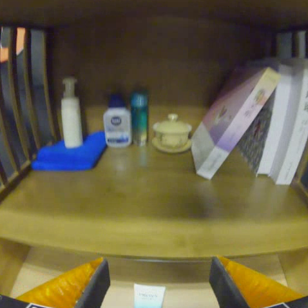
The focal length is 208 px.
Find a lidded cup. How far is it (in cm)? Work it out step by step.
Pixel: (171, 133)
Edges: (153, 132), (190, 134)
Size in the image = sqrt((190 - 153)**2 + (134 - 132)**2) = 37 px
True size ~ 7.5 cm
Depth = focal length * true size / size in the image = 208 * 7.5 / 37 = 42.2 cm
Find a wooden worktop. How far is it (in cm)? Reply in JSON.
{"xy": [157, 203], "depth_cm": 29.9}
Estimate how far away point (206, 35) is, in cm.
33.6
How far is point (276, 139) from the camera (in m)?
0.321
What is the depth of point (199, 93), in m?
0.425
